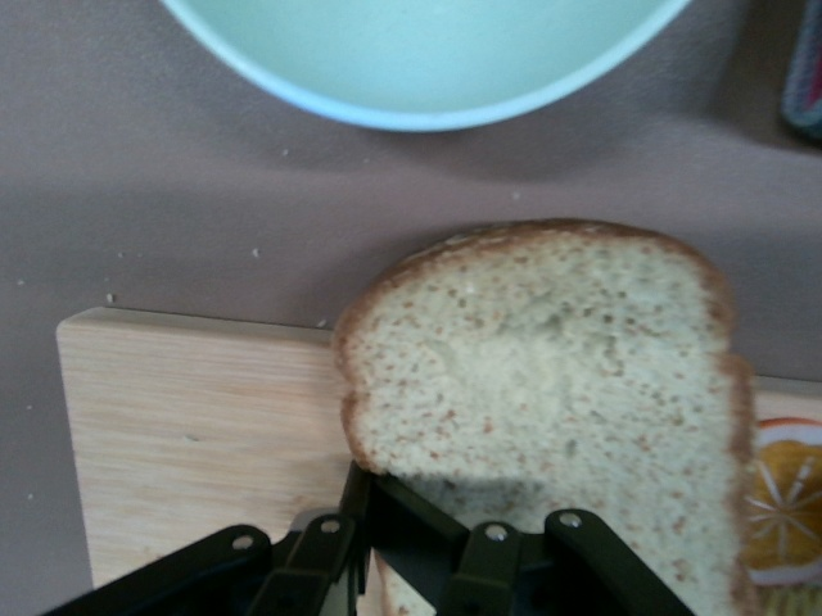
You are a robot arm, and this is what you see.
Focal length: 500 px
sideways alignment to the slice at (537, 368)	4 cm right
gripper line to the slice at (537, 368), vertical (wrist cam)	5 cm up
